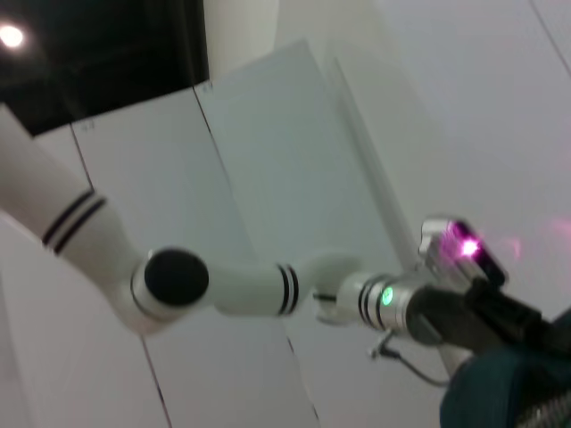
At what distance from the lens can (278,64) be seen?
1.57 meters

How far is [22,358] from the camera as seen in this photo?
1474 millimetres

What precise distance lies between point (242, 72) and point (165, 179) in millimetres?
386

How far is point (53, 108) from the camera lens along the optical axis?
14.938 ft

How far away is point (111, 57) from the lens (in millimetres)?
4258

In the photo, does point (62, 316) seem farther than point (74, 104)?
No

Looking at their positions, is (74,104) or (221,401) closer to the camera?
(221,401)

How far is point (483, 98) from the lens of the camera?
0.90m

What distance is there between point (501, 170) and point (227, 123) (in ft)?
2.86

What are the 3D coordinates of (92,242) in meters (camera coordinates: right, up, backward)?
(-0.177, -0.023, -0.483)

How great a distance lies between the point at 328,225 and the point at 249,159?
0.30 metres

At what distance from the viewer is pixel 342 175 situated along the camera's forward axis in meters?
1.49

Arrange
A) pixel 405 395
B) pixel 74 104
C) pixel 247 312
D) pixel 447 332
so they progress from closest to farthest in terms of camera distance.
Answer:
pixel 447 332, pixel 247 312, pixel 405 395, pixel 74 104

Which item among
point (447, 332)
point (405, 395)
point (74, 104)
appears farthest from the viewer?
point (74, 104)

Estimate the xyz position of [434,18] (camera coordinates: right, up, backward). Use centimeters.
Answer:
(25.1, 34.9, -95.8)

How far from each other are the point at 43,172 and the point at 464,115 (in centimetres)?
73.9

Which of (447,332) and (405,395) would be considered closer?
(447,332)

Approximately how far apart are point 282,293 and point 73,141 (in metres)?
1.25

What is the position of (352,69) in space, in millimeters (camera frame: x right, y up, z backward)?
(158, 380, -1395)

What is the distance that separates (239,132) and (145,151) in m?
0.28

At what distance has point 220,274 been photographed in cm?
51.6

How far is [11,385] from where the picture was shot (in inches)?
57.42

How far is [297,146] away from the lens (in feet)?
5.00
